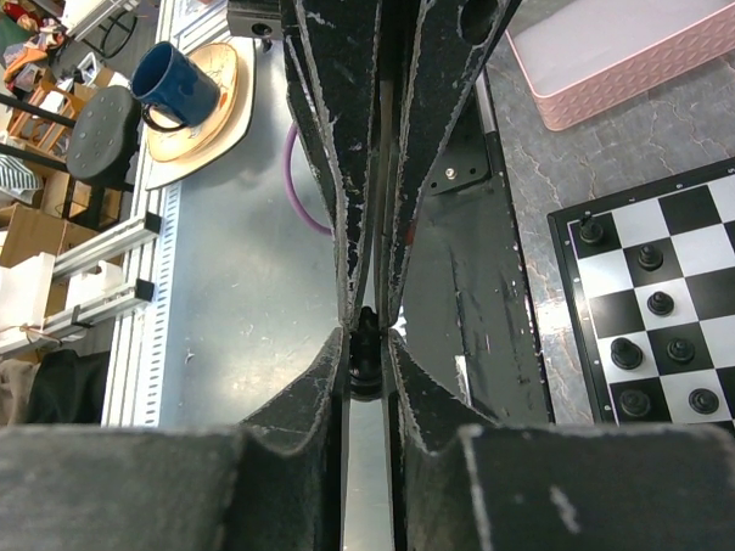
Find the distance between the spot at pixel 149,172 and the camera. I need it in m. ~0.766 meters
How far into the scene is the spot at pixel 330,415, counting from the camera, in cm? ~8.3 centimeters
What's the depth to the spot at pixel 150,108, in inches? ~28.0 inches
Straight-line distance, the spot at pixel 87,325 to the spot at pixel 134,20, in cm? ~299.9 centimeters
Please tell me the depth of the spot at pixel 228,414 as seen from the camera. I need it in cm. ~53.0 centimeters
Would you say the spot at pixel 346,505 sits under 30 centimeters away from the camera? no
